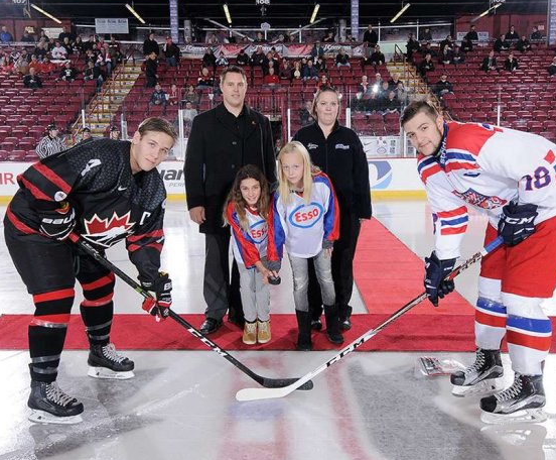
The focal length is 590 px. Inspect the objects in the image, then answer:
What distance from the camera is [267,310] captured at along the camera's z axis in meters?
3.37

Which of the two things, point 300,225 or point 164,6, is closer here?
point 300,225

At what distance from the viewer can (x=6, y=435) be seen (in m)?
2.33

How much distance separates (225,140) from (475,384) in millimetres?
1912

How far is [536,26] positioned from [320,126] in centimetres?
2395

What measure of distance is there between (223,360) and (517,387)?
143 cm

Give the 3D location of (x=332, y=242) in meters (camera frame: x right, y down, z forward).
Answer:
(0.31, 0.07, 3.30)

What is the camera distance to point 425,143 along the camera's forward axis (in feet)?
7.95

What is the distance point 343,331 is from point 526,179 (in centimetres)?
153

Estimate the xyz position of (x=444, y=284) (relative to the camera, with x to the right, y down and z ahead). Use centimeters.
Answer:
(74, 24, 262)

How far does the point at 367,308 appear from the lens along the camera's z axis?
13.2ft

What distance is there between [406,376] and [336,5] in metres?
19.3

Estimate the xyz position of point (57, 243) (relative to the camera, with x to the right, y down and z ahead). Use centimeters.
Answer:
(-93, 6, 247)

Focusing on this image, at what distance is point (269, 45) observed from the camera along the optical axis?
1616 cm

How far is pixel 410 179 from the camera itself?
9994 mm

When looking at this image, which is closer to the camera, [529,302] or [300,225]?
[529,302]

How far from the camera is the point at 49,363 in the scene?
2.47 meters

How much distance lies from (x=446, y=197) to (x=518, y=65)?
14.7m

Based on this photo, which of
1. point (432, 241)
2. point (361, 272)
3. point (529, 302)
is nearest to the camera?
point (529, 302)

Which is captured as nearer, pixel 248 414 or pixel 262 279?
pixel 248 414

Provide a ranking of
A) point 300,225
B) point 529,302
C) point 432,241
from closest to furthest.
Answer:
1. point 529,302
2. point 300,225
3. point 432,241

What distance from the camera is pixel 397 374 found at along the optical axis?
288 centimetres

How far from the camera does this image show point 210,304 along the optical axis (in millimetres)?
3540
